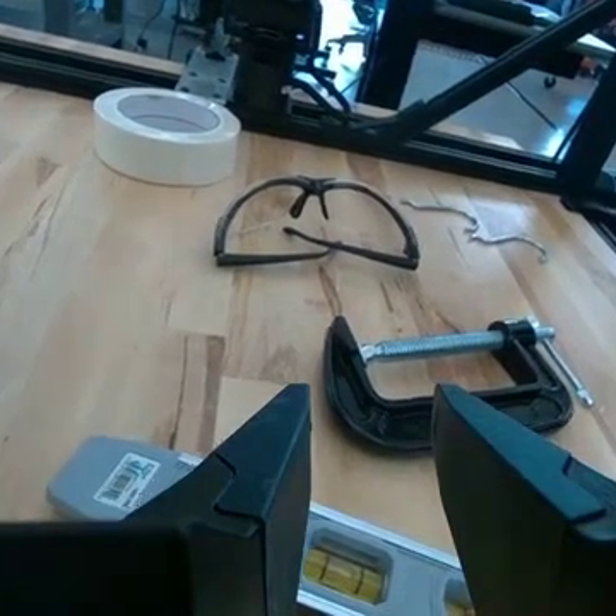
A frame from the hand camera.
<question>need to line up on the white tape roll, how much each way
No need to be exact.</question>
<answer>Left by 0.13 m / up by 0.04 m</answer>
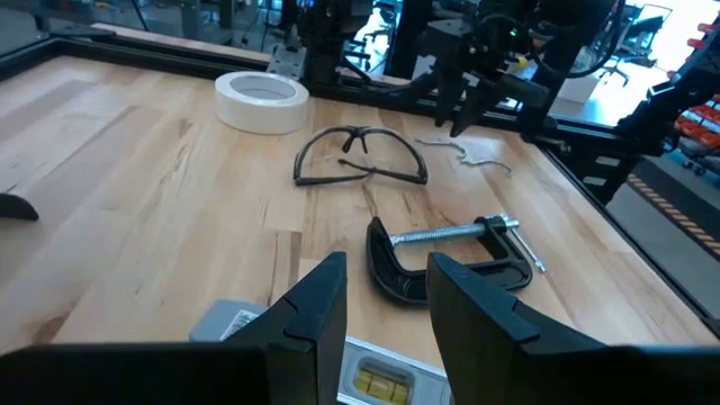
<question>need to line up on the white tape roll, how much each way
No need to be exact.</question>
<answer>Left by 0.13 m / up by 0.03 m</answer>
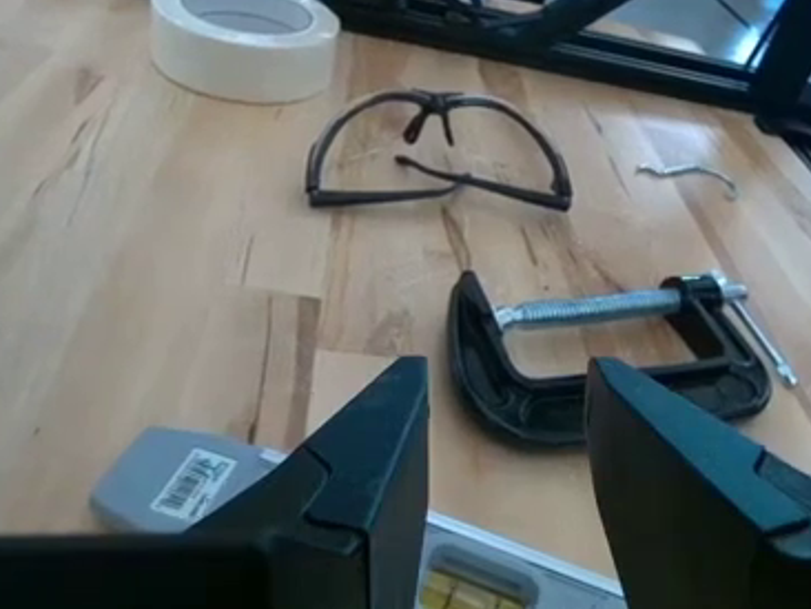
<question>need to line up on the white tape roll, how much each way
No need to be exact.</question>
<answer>Left by 0.14 m / up by 0.04 m</answer>
